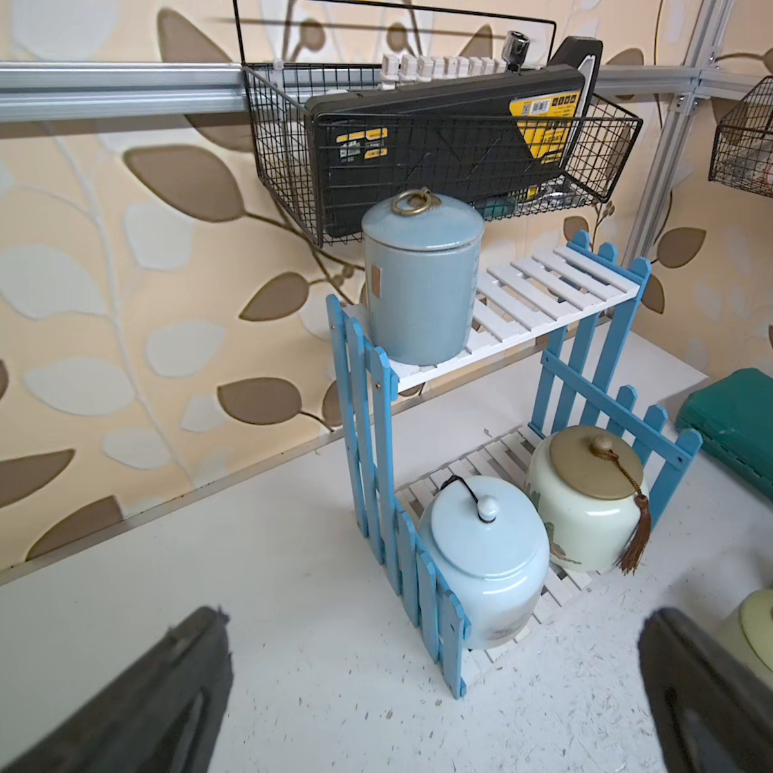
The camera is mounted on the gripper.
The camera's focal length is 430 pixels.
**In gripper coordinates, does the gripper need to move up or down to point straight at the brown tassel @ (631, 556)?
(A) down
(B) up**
(A)

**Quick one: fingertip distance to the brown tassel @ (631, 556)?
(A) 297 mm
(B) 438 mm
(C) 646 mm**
(B)

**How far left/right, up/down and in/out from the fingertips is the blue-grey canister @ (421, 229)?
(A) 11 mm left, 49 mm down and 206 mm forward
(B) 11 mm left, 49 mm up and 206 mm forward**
(B)

